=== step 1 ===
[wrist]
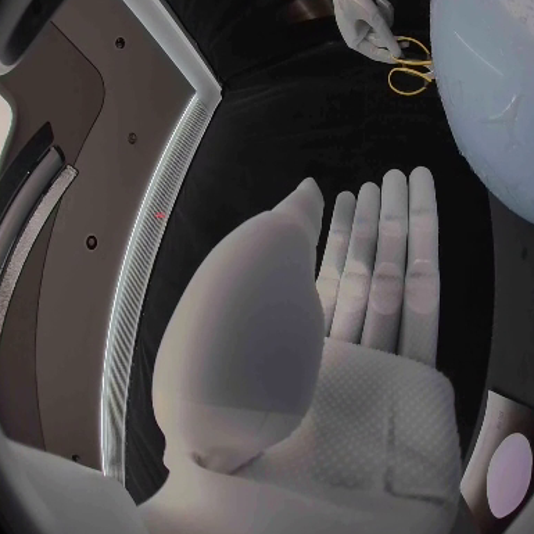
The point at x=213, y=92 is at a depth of 123.2 centimeters.
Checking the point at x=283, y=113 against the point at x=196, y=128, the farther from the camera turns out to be the point at x=196, y=128.
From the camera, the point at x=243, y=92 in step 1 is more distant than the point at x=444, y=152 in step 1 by 72.0 centimeters.
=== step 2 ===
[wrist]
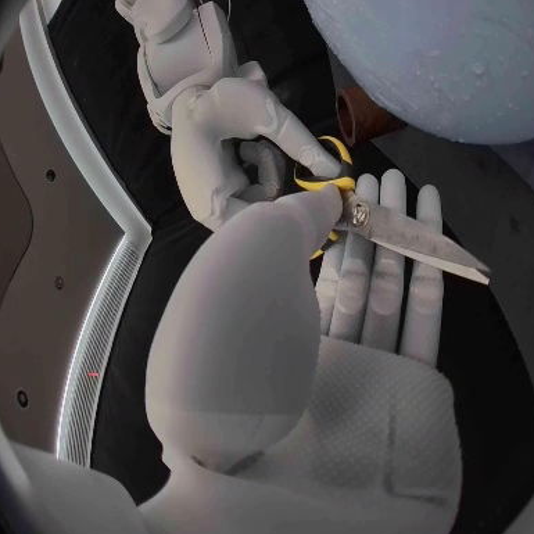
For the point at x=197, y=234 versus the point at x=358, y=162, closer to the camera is the point at x=358, y=162.
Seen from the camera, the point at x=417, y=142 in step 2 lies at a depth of 21.8 centimeters.
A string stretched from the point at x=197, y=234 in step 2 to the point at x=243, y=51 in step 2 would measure 87.7 centimeters.
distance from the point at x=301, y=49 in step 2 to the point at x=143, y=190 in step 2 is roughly 128.8 centimeters
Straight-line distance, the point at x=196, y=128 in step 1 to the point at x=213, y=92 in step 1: 29.8 centimeters.
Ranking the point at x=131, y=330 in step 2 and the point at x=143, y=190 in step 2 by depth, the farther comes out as the point at x=143, y=190 in step 2.
